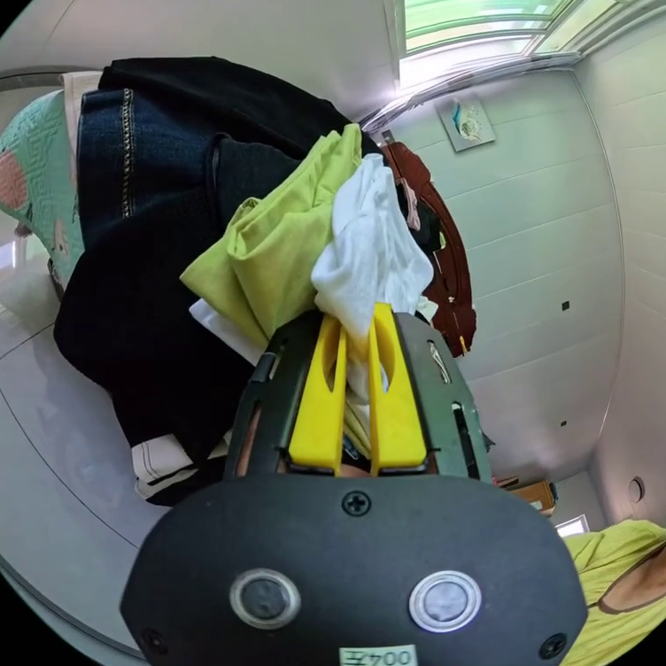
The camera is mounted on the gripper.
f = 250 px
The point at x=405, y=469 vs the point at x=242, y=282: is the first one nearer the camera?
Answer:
Yep
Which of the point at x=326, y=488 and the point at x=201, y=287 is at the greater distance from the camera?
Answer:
The point at x=201, y=287.
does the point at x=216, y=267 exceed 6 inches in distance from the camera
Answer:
Nope
